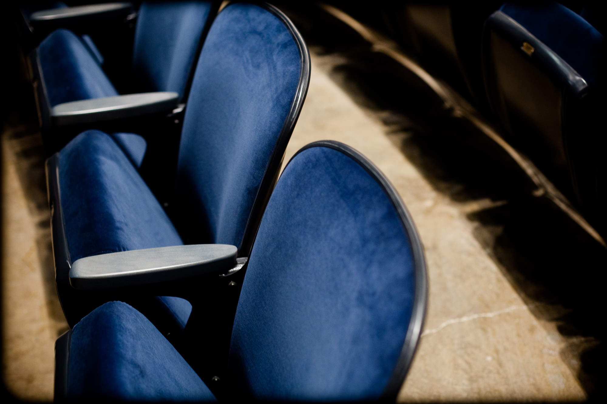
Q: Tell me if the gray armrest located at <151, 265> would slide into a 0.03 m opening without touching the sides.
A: No
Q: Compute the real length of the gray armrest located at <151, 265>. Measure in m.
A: Approx. 0.290 m
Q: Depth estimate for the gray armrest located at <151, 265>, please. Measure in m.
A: Approx. 1.127 m
